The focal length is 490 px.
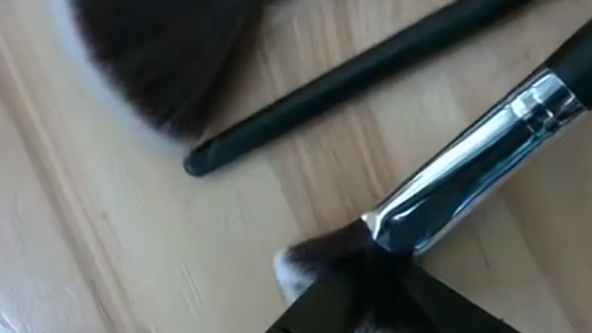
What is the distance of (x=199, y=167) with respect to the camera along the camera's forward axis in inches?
4.18

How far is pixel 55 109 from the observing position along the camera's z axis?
4.58 inches

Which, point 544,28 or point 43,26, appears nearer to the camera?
point 544,28

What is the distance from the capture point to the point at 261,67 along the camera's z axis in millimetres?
105

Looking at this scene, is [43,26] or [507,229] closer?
[507,229]

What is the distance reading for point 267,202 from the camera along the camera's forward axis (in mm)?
105

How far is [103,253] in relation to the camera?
0.373 feet

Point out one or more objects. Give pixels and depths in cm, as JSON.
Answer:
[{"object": "fluffy-headed brush", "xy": [150, 40], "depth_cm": 10.8}, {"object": "silver ferrule", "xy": [477, 176], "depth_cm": 8.6}]

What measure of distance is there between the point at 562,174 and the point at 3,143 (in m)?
0.123

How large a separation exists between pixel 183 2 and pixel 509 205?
7.9cm

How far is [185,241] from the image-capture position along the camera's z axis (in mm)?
109

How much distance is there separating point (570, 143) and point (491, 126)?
20mm

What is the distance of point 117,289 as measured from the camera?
4.45 inches

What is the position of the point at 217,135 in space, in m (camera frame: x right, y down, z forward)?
(-0.017, -0.006, 0.106)

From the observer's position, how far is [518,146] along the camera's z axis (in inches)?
3.27

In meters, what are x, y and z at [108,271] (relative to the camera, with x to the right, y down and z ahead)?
(-0.043, 0.024, 0.114)

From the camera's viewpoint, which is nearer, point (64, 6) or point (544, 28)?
point (544, 28)

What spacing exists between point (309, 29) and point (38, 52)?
6.3 centimetres
